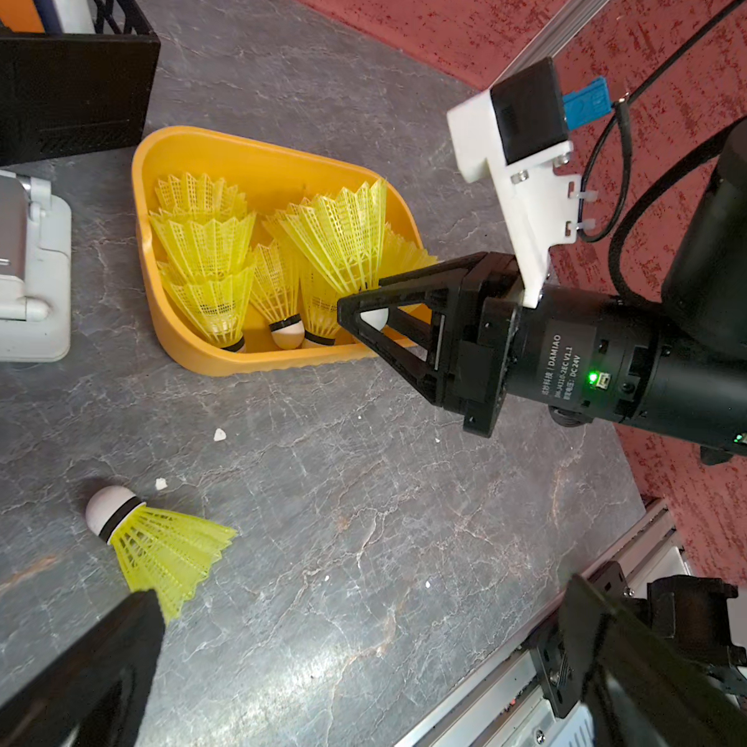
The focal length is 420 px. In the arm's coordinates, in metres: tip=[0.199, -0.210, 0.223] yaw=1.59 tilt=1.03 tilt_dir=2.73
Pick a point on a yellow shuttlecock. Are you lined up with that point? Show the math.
Yellow shuttlecock: at (167, 546)
Going straight down, the gripper lands at: (175, 587)
Offset right in the image ≈ -0.010 m
Offset up in the image ≈ 0.019 m
Image right, in the arm's axes = (cos(yaw), sin(yaw)) = (cos(1.59), sin(1.59)) = (-0.019, 1.000)
Image up, in the arm's axes = (-sin(yaw), cos(yaw)) = (-1.000, -0.019)
Move = offset right × image right + offset up × image up = -0.010 × (-0.019, 1.000) + 0.019 × (-1.000, -0.019) = (-0.019, -0.010) m
New position = tip + move = (0.199, -0.210) + (-0.019, -0.010) = (0.180, -0.220) m
Distance to move = √((-0.019)² + (-0.010)²) = 0.021 m
Lined up (within 0.02 m)? 0.021 ≥ 0.02, so no
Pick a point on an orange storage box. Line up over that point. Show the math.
Orange storage box: at (275, 175)
Going straight down, the gripper lands at: (175, 587)
Offset right in the image ≈ 0.026 m
Offset up in the image ≈ 0.289 m
Image right, in the arm's axes = (cos(yaw), sin(yaw)) = (cos(1.59), sin(1.59)) = (-0.019, 1.000)
Image up, in the arm's axes = (-sin(yaw), cos(yaw)) = (-1.000, -0.019)
Move = offset right × image right + offset up × image up = 0.026 × (-0.019, 1.000) + 0.289 × (-1.000, -0.019) = (-0.289, 0.021) m
New position = tip + move = (0.199, -0.210) + (-0.289, 0.021) = (-0.090, -0.189) m
Distance to move = √((-0.289)² + 0.021²) = 0.290 m
Lined up before the move (within 0.02 m)? 0.290 ≥ 0.02, so no
